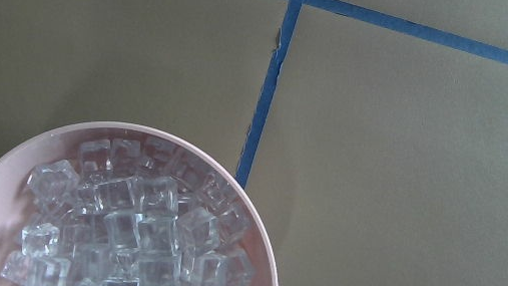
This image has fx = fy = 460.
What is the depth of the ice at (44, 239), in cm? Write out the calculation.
Physical size ≈ 2.3 cm
Endpoints: (22, 239), (57, 239)
Size in pixels = 57 − 22 = 35 px
Depth = focal length × physical size ÷ size in pixels = 460 × 2.3 ÷ 35 = 30.2 cm
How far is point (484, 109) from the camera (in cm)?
35.6
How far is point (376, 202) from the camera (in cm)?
36.3
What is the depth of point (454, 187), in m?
0.360
